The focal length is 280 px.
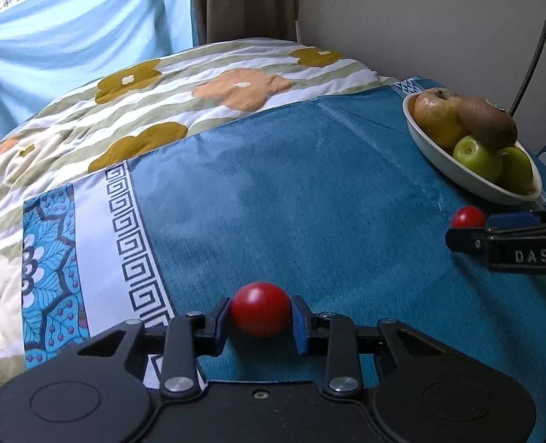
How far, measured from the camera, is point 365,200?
0.227m

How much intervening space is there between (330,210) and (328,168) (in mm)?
52

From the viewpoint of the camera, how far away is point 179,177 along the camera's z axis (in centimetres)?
24.2

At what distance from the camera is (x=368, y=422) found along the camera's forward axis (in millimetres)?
46

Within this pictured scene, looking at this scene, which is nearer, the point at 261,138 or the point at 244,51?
the point at 261,138

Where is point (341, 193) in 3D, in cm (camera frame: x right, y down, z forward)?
(5.8, -2.4, 23.1)

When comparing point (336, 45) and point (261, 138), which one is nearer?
point (261, 138)

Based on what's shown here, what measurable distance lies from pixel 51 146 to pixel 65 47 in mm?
731

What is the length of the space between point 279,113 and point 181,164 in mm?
132

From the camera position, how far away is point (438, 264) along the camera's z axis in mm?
187

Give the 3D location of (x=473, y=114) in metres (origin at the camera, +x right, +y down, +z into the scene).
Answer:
(0.183, -0.101, 0.194)

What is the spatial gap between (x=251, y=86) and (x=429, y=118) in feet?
2.090

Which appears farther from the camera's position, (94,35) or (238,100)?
(94,35)

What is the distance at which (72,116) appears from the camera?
2.408 ft

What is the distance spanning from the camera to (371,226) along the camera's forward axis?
210 millimetres

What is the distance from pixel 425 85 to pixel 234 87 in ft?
1.779

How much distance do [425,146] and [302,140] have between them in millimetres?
127

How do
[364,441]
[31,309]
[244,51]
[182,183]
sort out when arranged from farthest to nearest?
[244,51], [182,183], [31,309], [364,441]

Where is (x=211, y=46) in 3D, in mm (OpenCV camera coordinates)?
(-246, -740, 987)

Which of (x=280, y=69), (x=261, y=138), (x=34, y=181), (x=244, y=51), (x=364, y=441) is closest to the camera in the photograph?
(x=364, y=441)

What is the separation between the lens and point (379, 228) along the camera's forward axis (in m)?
0.209

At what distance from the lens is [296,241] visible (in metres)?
0.200

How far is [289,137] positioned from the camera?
0.280m
